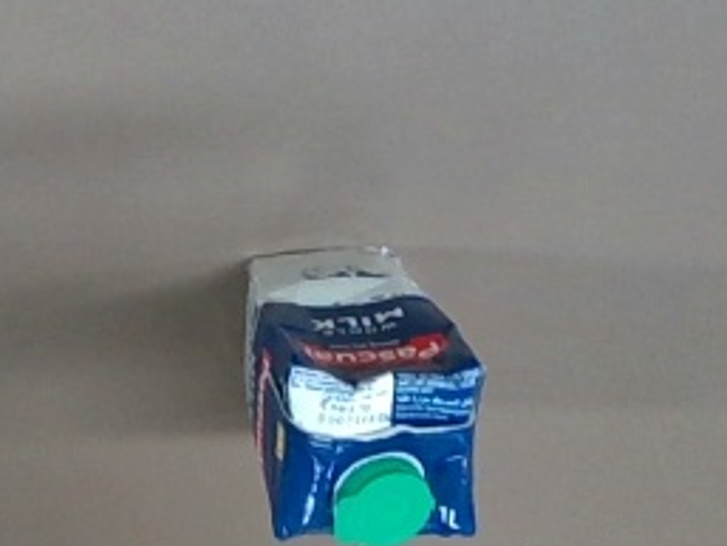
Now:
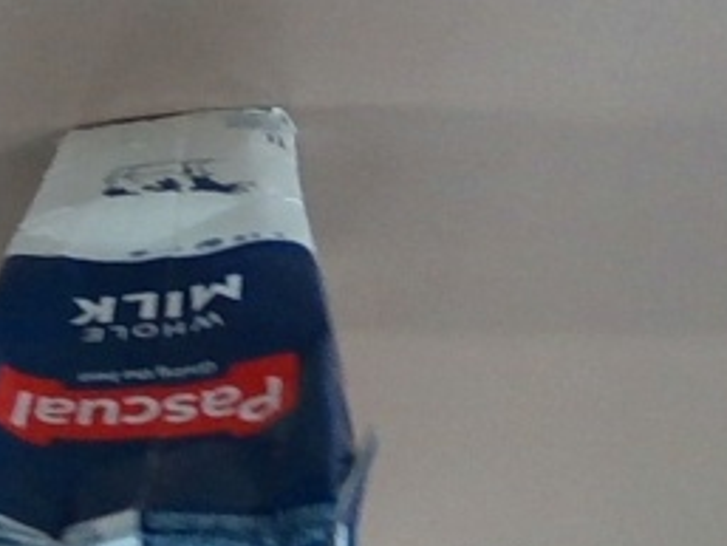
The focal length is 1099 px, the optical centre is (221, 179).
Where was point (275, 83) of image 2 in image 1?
[387, 233]
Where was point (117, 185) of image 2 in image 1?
[310, 275]
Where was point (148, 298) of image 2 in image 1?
[351, 319]
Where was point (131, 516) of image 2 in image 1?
[388, 375]
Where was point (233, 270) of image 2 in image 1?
[395, 306]
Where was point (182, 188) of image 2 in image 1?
[350, 275]
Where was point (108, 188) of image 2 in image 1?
[306, 276]
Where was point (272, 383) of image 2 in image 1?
[432, 344]
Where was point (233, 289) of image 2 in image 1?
[398, 313]
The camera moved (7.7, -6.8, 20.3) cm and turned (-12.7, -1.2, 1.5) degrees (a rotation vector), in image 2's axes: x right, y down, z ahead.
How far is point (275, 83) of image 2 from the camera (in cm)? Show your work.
Match in image 1: (387, 233)
Lens distortion: small
Corrected for the turn = (387, 233) rotated by (12.7, 1.2, -1.5) degrees = (411, -18)
Disparity in x = 411 − 275 = 136 px
Pixels from centre = 411 − 221 = 190 px
Depth = (focal length × move right − pixels from centre × move ahead) ÷ disparity = (1099 × 7.7 − 190 × 20.3) ÷ 136 = (8462.3 − 3857) ÷ 136 = 4605.3 ÷ 136 = 33.9 cm
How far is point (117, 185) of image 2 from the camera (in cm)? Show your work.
Match in image 1: (310, 275)
Lens distortion: small
Corrected for the turn = (310, 275) rotated by (12.7, 1.2, -1.5) degrees = (333, 28)
Disparity in x = 333 − 117 = 216 px
Pixels from centre = 333 − 221 = 112 px
Depth = (focal length × move right − pixels from centre × move ahead) ÷ disparity = (1099 × 7.7 − 112 × 20.3) ÷ 216 = (8462.3 − 2273.6) ÷ 216 = 6188.7 ÷ 216 = 28.7 cm
